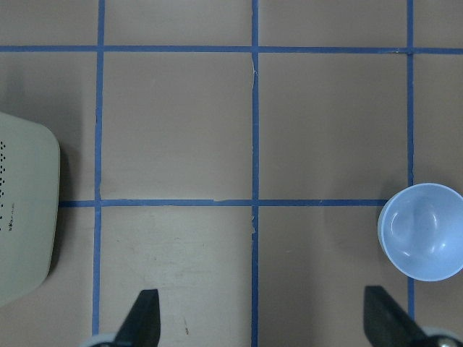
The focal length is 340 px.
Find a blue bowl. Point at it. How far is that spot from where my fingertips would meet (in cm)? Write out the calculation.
Where the fingertips would meet: pixel (259, 295), depth ≈ 16.0 cm
Blue bowl: pixel (420, 223), depth ≈ 51.3 cm
Ahead = object depth − fingertip depth = 51.3 − 16.0 = 35.3 cm
Right of the fingertips ≈ 27.4 cm
Down from the fingertips ≈ 1.7 cm
Distance = √(ahead² + right² + down²) = √(35.3² + 27.4² + 1.7²) = 44.7 cm
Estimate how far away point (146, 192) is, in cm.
50.9
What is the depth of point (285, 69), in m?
0.519
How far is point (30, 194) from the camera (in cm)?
42.6
